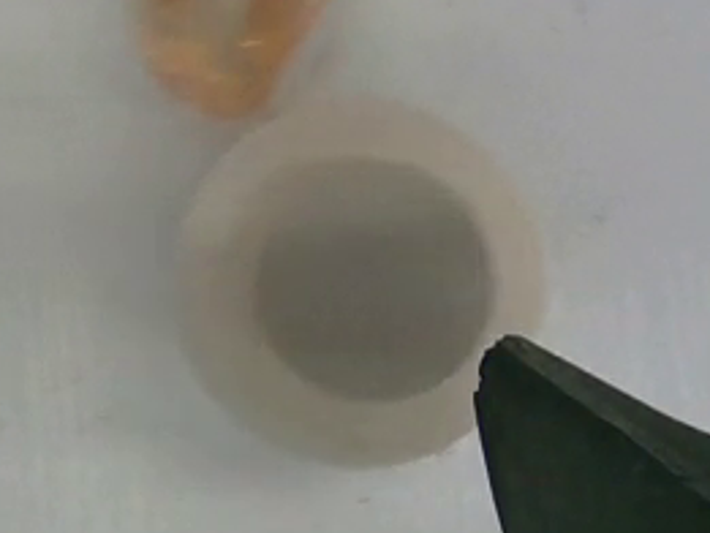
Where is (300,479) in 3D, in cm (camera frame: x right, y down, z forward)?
(-1.7, 6.4, 32.4)

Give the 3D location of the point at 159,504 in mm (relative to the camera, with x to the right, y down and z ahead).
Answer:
(-60, 73, 320)

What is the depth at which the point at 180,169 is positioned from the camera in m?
0.322

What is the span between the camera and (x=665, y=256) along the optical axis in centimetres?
33.6

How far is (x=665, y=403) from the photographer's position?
0.336 m

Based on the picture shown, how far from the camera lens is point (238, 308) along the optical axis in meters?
0.193

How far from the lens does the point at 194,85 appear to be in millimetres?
268

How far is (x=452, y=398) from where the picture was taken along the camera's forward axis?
0.640 feet

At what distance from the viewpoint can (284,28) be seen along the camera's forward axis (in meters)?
0.224

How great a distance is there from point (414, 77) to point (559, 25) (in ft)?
0.152

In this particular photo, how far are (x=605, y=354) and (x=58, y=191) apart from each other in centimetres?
17.3

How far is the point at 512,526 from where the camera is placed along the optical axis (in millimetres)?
141

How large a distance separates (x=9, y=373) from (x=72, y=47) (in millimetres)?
103

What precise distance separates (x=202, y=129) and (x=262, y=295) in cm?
14.3

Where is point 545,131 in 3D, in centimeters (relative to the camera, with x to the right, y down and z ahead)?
(5.6, -4.1, 33.4)

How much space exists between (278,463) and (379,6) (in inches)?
5.63

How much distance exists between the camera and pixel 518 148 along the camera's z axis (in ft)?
1.091

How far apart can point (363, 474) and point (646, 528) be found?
22.7cm
